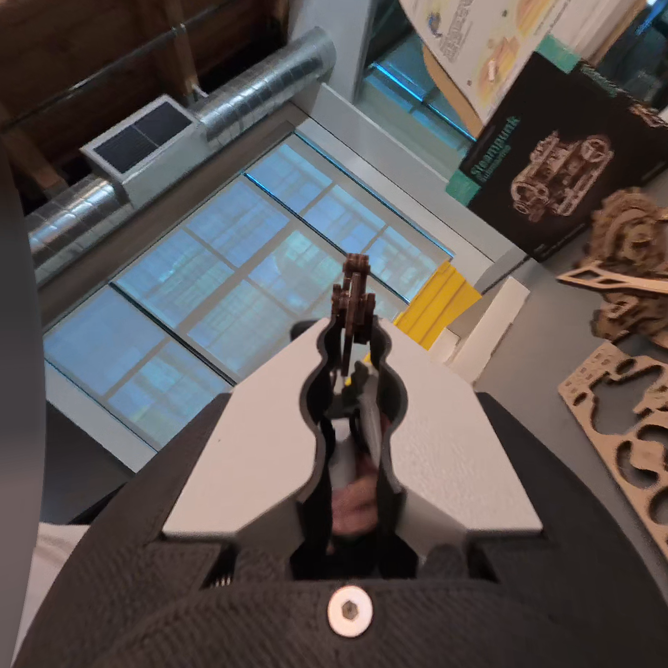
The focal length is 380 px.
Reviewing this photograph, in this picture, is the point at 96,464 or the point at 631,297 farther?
the point at 96,464

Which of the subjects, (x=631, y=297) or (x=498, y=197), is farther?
(x=498, y=197)

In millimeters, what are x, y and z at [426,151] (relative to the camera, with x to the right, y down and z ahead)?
(893, -1736, 3618)

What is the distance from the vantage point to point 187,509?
0.07 metres

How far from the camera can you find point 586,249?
190 mm

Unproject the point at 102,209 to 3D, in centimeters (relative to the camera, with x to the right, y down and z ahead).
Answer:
(-147.1, -78.8, 254.2)

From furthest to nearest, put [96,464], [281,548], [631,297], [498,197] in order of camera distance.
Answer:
[96,464]
[498,197]
[631,297]
[281,548]

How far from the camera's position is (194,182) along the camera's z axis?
3451 millimetres

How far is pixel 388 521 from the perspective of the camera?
76 mm

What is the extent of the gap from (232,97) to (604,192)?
124.38 inches

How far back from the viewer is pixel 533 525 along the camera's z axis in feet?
0.20

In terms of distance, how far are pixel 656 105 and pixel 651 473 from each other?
546.9 centimetres

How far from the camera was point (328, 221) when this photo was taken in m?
3.65

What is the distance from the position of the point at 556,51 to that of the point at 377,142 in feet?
11.73

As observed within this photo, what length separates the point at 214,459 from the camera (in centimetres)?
7.7

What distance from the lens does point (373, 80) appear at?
433.7cm

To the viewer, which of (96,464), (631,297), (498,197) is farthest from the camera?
(96,464)

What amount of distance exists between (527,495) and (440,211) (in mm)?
3929

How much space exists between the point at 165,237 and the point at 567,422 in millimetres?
3627

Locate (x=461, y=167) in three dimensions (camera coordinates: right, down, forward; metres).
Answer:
(0.165, -0.212, 0.482)

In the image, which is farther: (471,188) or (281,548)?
(471,188)

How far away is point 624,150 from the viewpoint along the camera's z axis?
14.11 inches

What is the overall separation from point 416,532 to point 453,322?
1.861 ft
